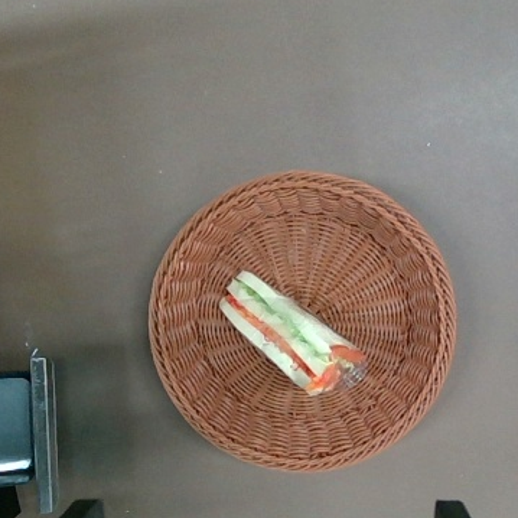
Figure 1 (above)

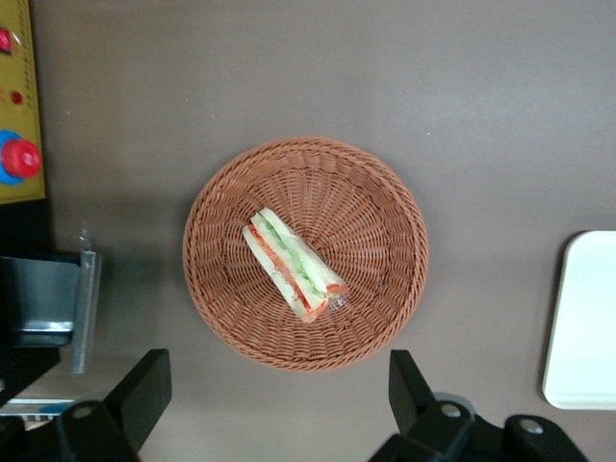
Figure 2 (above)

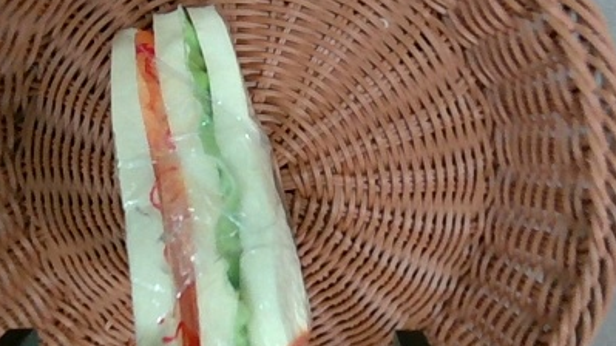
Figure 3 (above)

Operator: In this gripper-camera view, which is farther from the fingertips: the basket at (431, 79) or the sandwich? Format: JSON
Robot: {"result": "basket"}
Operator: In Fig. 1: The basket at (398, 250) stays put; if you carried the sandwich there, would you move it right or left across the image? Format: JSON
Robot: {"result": "right"}
